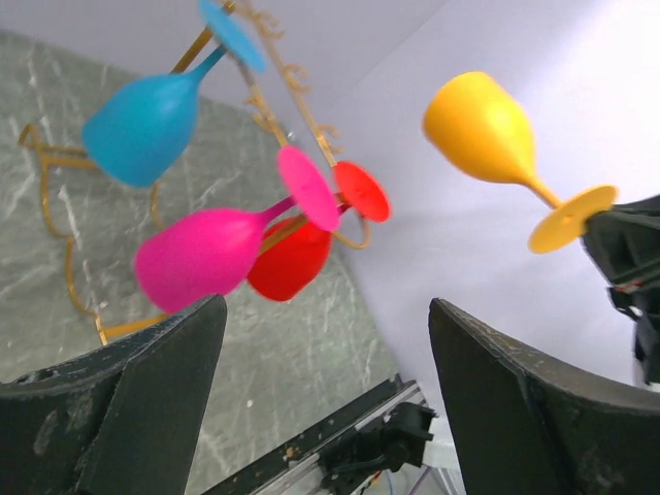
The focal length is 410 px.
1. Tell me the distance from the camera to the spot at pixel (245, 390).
Relative to the camera, the spot at pixel (245, 390) sits at a depth of 593 mm.
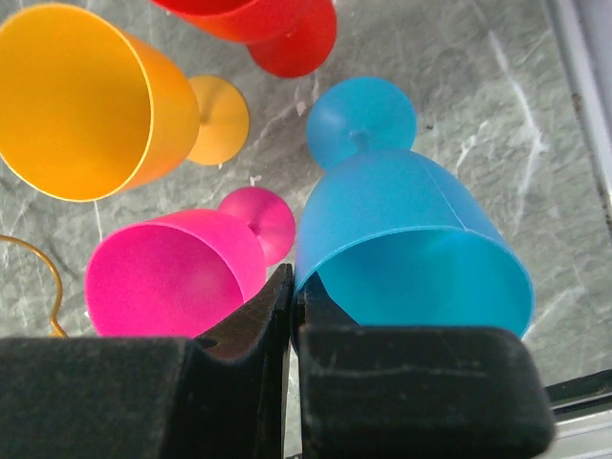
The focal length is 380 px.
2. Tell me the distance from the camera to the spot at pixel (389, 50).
Relative to the camera, the spot at pixel (389, 50) sits at a depth of 294 mm.
